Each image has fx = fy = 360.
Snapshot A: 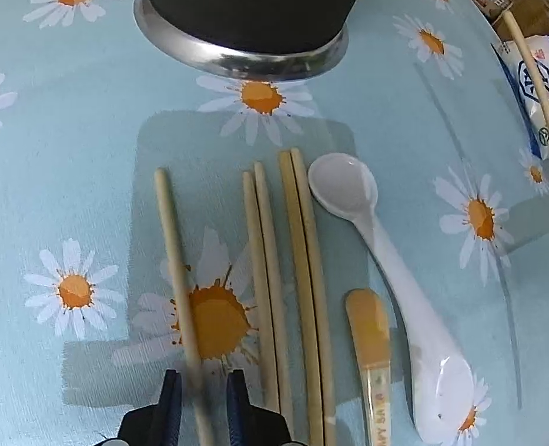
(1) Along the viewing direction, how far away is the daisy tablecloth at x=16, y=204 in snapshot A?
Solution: The range from the camera to the daisy tablecloth at x=16, y=204 in snapshot A is 12.0 centimeters.
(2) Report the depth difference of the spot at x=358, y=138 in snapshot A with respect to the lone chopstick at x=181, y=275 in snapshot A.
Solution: The range offset of the spot at x=358, y=138 in snapshot A beyond the lone chopstick at x=181, y=275 in snapshot A is 4.2 centimeters.
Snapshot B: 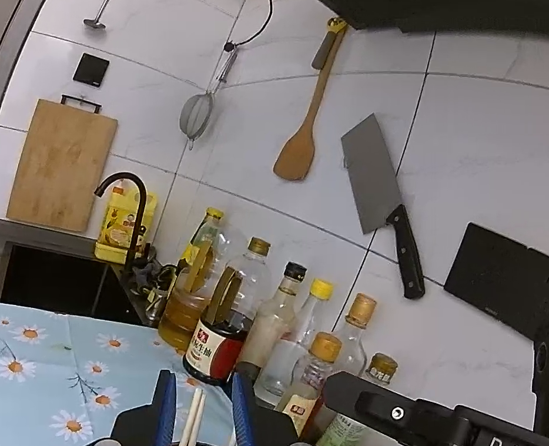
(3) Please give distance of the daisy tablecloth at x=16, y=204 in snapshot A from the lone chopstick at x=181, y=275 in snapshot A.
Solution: In the real scene, the daisy tablecloth at x=16, y=204 in snapshot A and the lone chopstick at x=181, y=275 in snapshot A are separated by 7.5 centimeters, point to point.
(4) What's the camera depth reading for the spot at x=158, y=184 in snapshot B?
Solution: Along the camera's viewing axis, the spot at x=158, y=184 in snapshot B is 112.3 centimeters out.
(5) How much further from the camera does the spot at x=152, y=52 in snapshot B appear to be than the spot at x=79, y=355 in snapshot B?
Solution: Along the depth axis, the spot at x=152, y=52 in snapshot B lies beyond the spot at x=79, y=355 in snapshot B by 52.2 centimeters.
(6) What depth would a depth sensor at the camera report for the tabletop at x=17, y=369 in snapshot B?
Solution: The tabletop at x=17, y=369 in snapshot B has a depth from the camera of 36.8 centimeters.
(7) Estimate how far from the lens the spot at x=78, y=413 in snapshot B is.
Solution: The depth of the spot at x=78, y=413 in snapshot B is 35.3 centimeters.
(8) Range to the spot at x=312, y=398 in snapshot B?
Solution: The range from the camera to the spot at x=312, y=398 in snapshot B is 40.2 centimeters.
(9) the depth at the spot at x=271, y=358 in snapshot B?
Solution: The camera sees the spot at x=271, y=358 in snapshot B at a depth of 50.1 centimeters.
